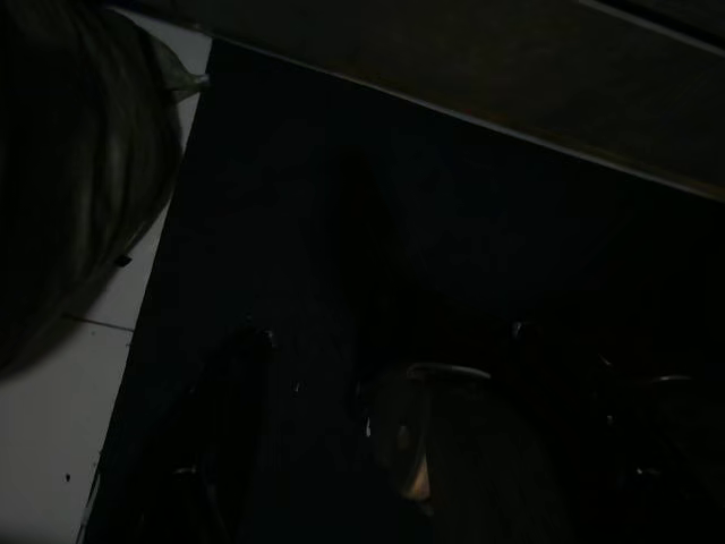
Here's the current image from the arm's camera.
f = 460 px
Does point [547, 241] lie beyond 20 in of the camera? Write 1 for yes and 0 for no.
1
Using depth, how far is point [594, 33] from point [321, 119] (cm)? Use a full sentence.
Between point [594, 33] and point [321, 119], the distance is 29.4 cm.
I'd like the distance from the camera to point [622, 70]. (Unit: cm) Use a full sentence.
The range from the camera to point [622, 70] is 39.2 cm.
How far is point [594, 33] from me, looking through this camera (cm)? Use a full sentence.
From the viewpoint of this photo, point [594, 33] is 35.0 cm away.
